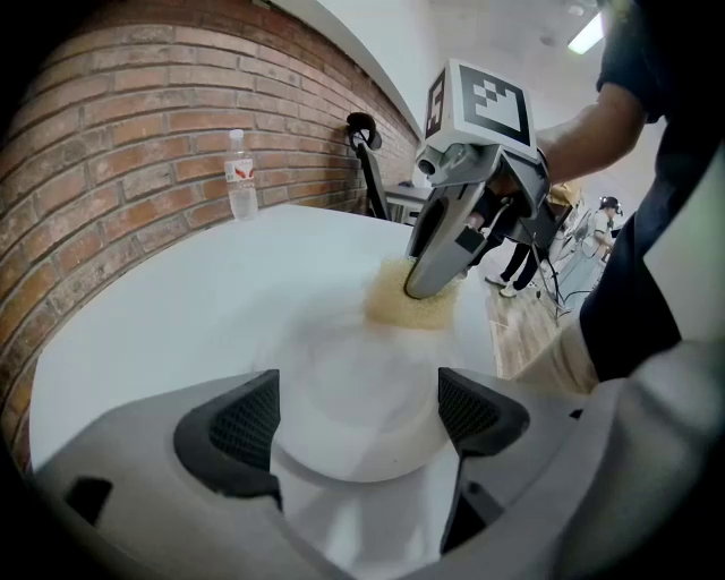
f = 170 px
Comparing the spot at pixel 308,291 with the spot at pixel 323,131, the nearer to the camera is the spot at pixel 308,291.
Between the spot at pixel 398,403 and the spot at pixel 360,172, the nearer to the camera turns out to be the spot at pixel 398,403.
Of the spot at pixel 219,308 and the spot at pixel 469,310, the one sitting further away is the spot at pixel 469,310.
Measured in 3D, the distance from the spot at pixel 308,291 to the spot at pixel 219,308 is 101 millimeters.
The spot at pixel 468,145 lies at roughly 87 millimeters from the camera.
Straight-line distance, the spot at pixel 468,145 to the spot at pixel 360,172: 1067 millimeters.
